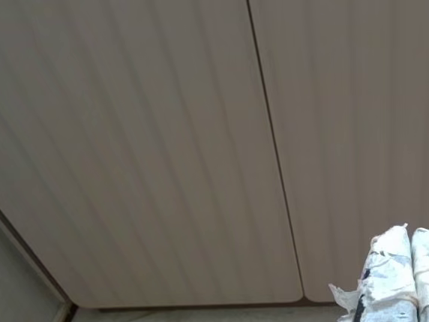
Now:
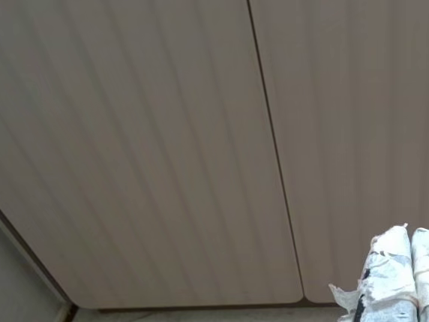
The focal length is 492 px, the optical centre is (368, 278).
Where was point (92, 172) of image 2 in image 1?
[91, 171]
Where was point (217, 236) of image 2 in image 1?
[216, 236]
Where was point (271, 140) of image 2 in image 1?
[270, 140]
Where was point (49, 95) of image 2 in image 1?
[48, 95]
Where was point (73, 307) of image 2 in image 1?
[72, 306]
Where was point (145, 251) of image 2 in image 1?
[145, 251]
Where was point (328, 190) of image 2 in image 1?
[328, 189]
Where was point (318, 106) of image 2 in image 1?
[317, 106]
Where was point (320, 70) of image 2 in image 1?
[319, 70]
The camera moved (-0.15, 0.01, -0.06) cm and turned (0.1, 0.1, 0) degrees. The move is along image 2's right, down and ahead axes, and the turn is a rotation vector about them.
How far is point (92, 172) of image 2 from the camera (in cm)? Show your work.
Same point in image 1: (91, 171)
Lens distortion: small
Corrected for the turn = (91, 171) rotated by (-0.1, -0.1, 0) degrees = (90, 172)
Parallax in x = 90 - 92 = -2 px, too small to triangulate
Depth by eye ≈ 66.4 cm
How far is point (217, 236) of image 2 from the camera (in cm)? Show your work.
Same point in image 1: (216, 236)
Lens distortion: small
Corrected for the turn = (216, 236) rotated by (-0.1, -0.1, 0) degrees = (215, 237)
Parallax in x = 215 - 217 = -2 px, too small to triangulate
Depth by eye ≈ 77.0 cm
